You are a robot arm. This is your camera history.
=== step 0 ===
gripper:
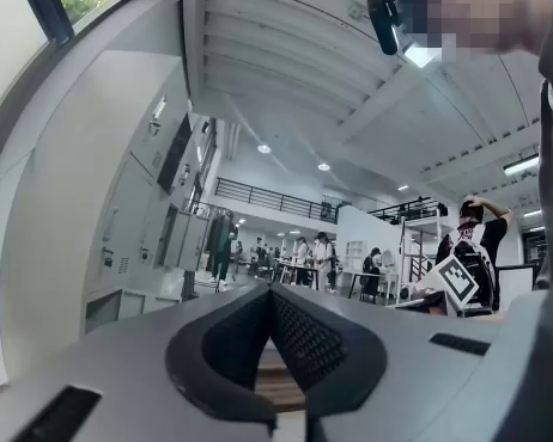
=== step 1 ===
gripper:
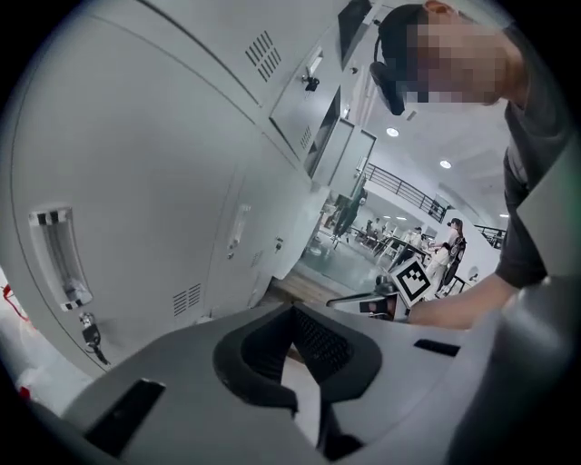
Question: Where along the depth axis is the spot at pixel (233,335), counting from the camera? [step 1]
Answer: Roughly 6 centimetres from the viewpoint.

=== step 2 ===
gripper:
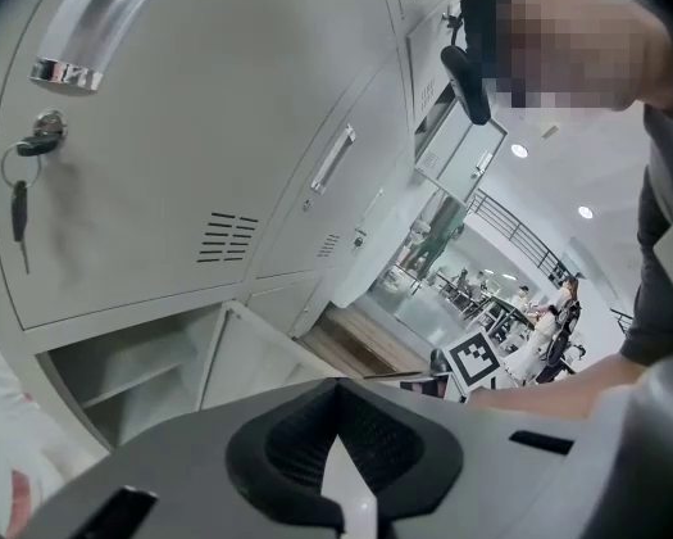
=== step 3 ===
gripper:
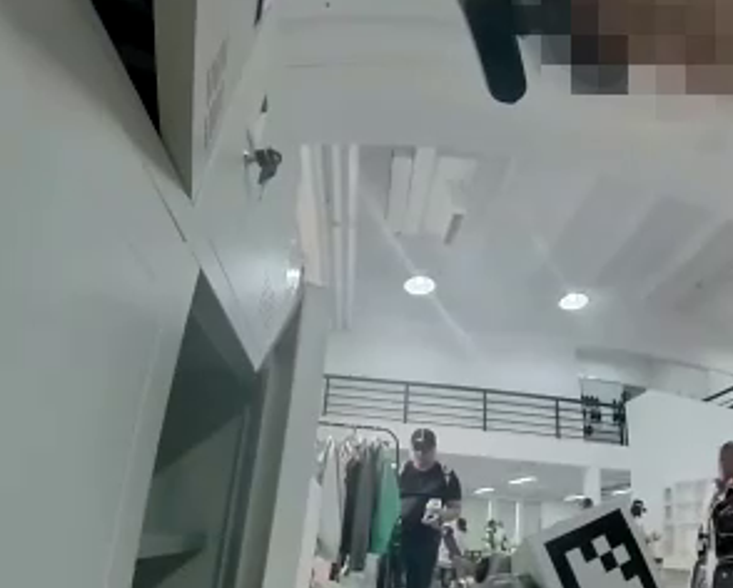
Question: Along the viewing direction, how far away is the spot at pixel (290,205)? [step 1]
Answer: About 59 centimetres from the camera.

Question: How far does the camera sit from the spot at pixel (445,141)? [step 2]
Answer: The spot at pixel (445,141) sits about 65 centimetres away.

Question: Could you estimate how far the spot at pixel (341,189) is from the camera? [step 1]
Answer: Estimated at 75 centimetres.

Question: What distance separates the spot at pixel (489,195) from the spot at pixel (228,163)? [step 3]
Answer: 486 centimetres

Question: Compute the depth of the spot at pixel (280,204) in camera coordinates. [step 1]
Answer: 48 centimetres.

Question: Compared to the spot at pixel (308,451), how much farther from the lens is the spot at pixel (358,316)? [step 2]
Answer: 110 centimetres.

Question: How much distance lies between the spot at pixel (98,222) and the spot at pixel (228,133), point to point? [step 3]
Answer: Roughly 22 centimetres.

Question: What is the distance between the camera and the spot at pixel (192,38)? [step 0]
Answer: Depth: 95 centimetres.

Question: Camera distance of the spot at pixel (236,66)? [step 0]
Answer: Somewhere near 142 centimetres.

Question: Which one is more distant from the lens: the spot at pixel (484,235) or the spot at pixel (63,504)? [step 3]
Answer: That would be the spot at pixel (484,235).

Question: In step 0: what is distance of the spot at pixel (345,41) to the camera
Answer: It's roughly 101 centimetres from the lens.

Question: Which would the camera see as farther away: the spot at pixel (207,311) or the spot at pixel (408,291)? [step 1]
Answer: It would be the spot at pixel (207,311).

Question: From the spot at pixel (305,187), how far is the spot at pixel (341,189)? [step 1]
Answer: I get 24 centimetres.

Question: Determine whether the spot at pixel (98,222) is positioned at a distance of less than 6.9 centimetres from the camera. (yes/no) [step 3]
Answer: no

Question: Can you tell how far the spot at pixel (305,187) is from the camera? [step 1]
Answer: I'd estimate 68 centimetres.

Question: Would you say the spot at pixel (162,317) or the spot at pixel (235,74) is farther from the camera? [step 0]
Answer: The spot at pixel (235,74), by depth.

